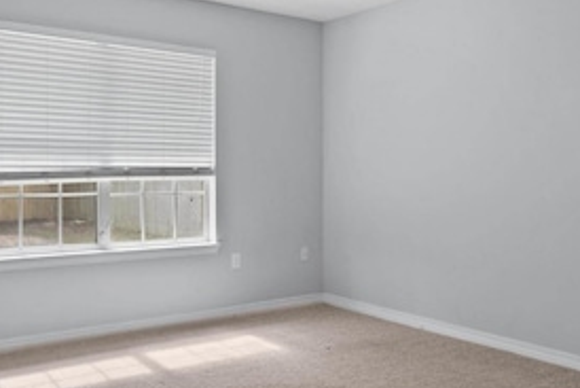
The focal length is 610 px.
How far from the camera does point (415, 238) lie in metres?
4.94

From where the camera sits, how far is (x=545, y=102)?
4208 millimetres

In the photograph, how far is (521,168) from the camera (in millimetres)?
4332

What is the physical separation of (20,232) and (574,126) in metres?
3.54

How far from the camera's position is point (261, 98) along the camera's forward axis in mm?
5133

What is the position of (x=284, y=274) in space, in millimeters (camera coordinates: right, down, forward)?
(-85, 680, 5341)

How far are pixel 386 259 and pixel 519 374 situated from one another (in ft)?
4.69

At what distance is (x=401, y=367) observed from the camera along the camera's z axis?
3.92 meters

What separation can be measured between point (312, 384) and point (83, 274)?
1695 mm

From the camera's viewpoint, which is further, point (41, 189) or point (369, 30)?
point (369, 30)

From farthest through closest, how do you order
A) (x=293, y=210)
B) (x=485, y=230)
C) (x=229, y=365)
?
(x=293, y=210) > (x=485, y=230) > (x=229, y=365)

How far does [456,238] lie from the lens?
4.70 m

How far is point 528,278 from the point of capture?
4.33 m

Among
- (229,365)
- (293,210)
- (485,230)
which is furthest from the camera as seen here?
(293,210)

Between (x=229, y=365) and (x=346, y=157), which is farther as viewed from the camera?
(x=346, y=157)

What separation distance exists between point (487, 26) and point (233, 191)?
2172 mm

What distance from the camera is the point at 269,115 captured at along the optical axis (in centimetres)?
520

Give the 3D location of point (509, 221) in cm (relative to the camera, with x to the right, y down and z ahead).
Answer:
(139, 17, 441)

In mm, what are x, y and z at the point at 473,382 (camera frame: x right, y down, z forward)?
(969, 1038, 3732)

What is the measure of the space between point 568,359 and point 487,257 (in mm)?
753

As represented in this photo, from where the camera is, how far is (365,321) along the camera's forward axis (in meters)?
5.02

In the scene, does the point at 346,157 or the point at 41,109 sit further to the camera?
the point at 346,157

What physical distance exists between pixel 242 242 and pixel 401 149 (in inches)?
57.0
